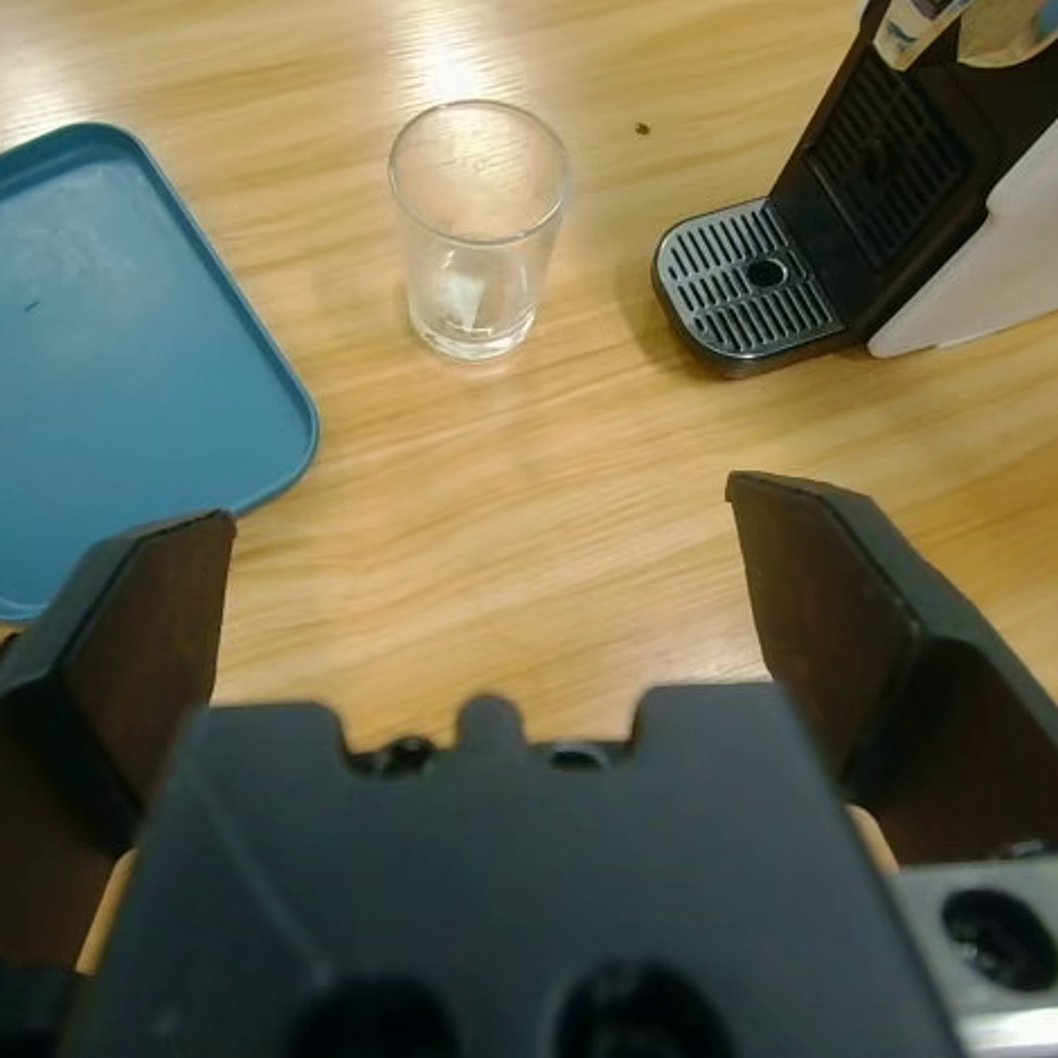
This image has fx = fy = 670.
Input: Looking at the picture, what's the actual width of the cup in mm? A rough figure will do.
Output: 62 millimeters
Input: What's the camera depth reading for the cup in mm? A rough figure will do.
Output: 297 millimeters
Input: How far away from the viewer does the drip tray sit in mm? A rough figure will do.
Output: 322 millimeters
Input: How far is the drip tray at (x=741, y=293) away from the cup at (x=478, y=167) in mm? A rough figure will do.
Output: 137 millimeters
